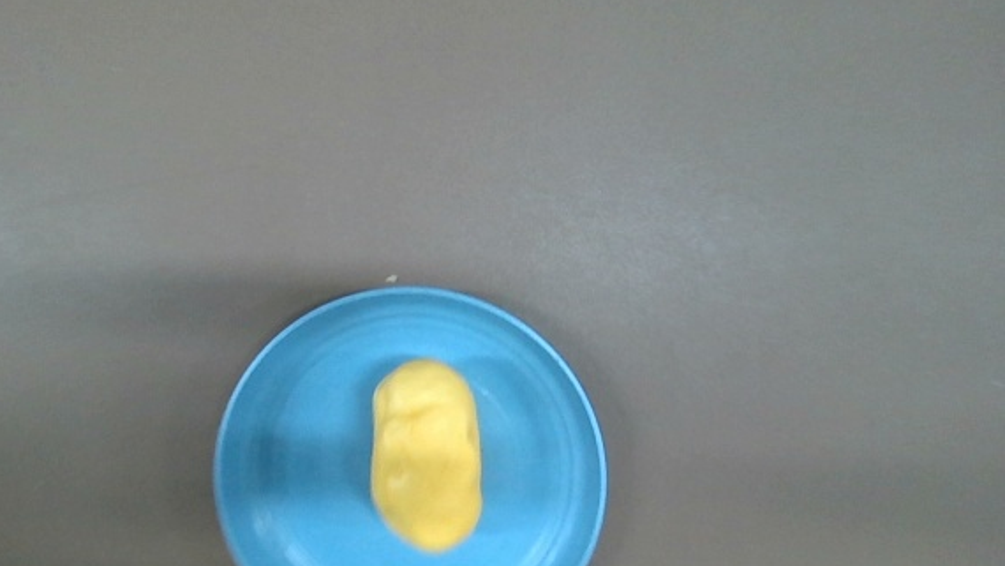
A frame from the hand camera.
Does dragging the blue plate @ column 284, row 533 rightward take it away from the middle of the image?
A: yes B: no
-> B
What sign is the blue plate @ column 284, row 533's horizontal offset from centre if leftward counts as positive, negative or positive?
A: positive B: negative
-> A
